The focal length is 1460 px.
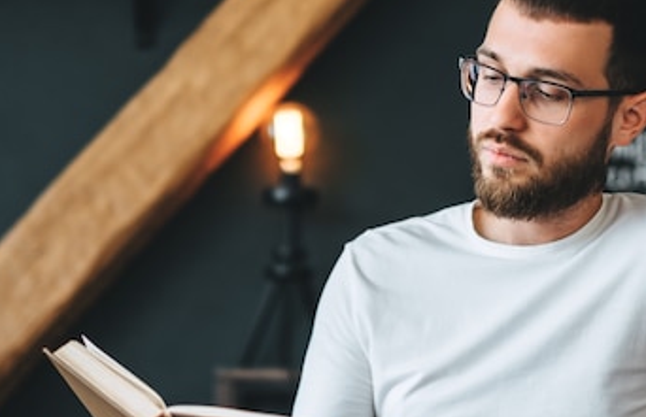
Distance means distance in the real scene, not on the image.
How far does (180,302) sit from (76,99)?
627 mm

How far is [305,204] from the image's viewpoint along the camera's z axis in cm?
388

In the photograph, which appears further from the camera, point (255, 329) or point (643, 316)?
point (255, 329)

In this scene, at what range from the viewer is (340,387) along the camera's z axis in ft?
6.37

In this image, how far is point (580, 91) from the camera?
73.8 inches

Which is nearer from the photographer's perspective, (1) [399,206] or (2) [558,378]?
(2) [558,378]

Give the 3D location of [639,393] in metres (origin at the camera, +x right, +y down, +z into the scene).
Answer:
(0.39, 0.23, 1.80)

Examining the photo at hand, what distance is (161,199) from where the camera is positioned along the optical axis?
370 cm

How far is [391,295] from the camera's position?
196cm

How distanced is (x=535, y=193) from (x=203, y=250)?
2.19 m

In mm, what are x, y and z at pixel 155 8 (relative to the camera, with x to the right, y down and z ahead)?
(-461, -552, 4014)

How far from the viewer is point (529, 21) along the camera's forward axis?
187cm

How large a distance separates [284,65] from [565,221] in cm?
192

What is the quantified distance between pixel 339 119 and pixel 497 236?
208cm

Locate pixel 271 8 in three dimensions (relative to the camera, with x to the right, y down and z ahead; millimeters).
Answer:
(-135, -522, 3792)

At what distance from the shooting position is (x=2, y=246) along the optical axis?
3.73 metres

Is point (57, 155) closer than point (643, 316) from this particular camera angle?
No

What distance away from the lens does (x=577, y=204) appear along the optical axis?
1928 millimetres

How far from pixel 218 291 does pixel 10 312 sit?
1.92 feet

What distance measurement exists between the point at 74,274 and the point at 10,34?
0.76m

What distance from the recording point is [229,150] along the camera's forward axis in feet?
13.0
